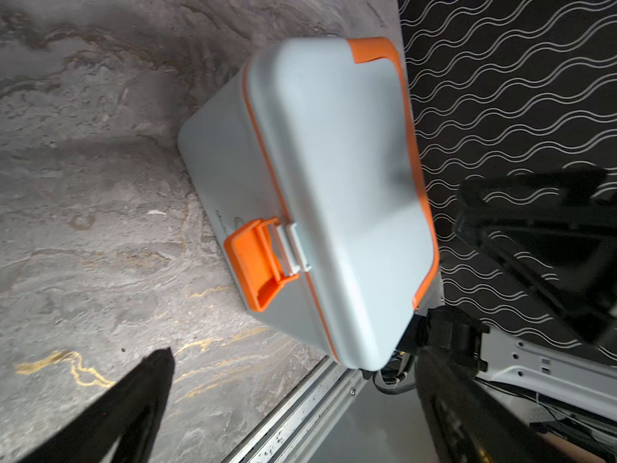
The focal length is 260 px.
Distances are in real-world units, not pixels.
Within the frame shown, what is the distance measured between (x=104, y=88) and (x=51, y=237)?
11.1 cm

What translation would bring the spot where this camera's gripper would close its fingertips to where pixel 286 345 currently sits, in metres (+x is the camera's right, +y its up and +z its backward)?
(-0.024, -0.084, -0.227)

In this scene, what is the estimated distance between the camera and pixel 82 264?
0.183m

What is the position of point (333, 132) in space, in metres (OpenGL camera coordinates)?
(0.015, 0.057, -0.157)

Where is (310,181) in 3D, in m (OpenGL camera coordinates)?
(0.001, 0.027, -0.146)

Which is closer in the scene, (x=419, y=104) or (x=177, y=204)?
(x=177, y=204)

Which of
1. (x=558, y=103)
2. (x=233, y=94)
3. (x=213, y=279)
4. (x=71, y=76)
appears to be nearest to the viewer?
(x=233, y=94)

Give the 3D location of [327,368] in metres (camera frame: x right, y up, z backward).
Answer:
(0.026, -0.182, -0.380)

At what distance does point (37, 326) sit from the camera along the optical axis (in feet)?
0.550

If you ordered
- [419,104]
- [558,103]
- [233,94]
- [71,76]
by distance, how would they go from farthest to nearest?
[419,104], [558,103], [71,76], [233,94]

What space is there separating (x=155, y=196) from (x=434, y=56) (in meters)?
0.660

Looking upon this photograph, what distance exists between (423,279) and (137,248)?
24.8cm

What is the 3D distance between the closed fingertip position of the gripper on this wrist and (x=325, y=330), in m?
0.095

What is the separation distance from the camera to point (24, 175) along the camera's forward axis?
161 millimetres

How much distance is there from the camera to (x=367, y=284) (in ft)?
0.587

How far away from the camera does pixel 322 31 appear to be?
1.234 feet

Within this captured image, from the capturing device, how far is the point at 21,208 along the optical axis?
160 millimetres

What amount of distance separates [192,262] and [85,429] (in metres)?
0.190

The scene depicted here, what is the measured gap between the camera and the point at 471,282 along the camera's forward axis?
666 mm

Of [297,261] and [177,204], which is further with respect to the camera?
[177,204]

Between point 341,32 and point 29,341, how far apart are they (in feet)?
1.649

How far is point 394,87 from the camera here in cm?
21.0

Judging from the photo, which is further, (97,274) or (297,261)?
(97,274)

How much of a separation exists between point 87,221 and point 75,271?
1.35 inches

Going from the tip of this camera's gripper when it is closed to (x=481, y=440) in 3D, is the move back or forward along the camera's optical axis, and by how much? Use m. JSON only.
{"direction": "back", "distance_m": 0.027}

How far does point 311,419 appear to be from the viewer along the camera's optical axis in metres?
0.356

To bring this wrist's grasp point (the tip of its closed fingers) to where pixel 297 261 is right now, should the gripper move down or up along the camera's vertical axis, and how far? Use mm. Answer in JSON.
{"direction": "up", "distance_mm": 29}
